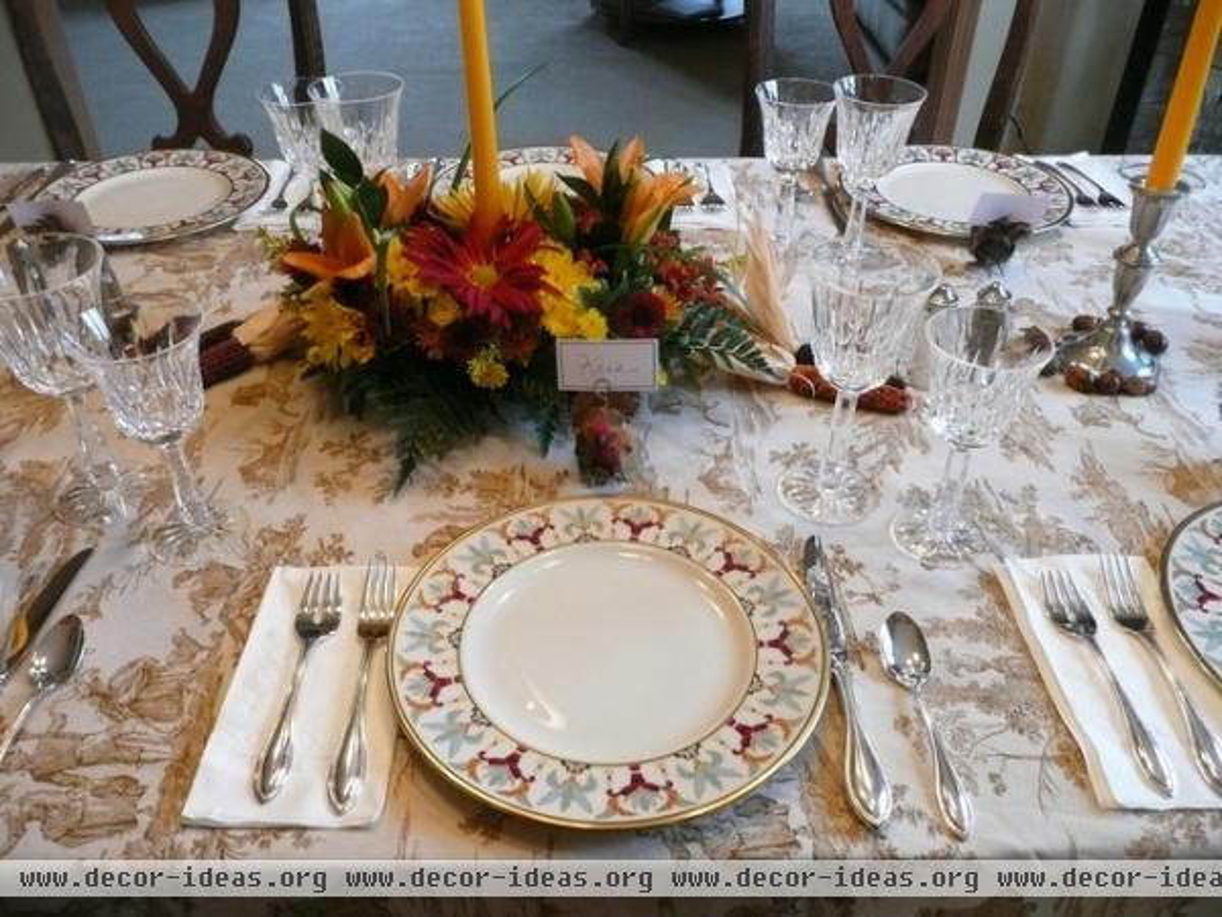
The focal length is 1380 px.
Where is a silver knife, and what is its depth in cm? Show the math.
Pixel: (842, 671)
Edges: (811, 536), (876, 826)
Span in pixels = sqrt((876 - 811)**2 + (826 - 536)**2) = 297 px
Real span ~ 17.1 cm
Distance from the camera = focal length * real span / span in pixels = 1380 * 17.1 / 297 = 79.5 cm
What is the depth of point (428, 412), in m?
1.040
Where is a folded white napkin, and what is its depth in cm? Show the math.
Pixel: (308, 720)
Edges: (259, 826), (347, 567)
Span in pixels = sqrt((347 - 259)**2 + (826 - 567)**2) = 274 px
Real span ~ 16.3 cm
Distance from the camera = focal length * real span / span in pixels = 1380 * 16.3 / 274 = 82.1 cm
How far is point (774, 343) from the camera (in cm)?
114.4
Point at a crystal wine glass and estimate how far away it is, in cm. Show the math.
Pixel: (854, 363)
Edges: (819, 520), (880, 243)
Span in pixels = sqrt((880 - 819)**2 + (520 - 243)**2) = 284 px
Real span ~ 20.0 cm
Distance from the camera = focal length * real span / span in pixels = 1380 * 20.0 / 284 = 97.2 cm
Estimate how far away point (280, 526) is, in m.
0.979
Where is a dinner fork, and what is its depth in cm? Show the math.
Pixel: (369, 640)
Edges: (341, 814), (383, 555)
Span in pixels = sqrt((383 - 341)**2 + (814 - 555)**2) = 262 px
Real span ~ 16.6 cm
Distance from the camera = focal length * real span / span in pixels = 1380 * 16.6 / 262 = 87.4 cm
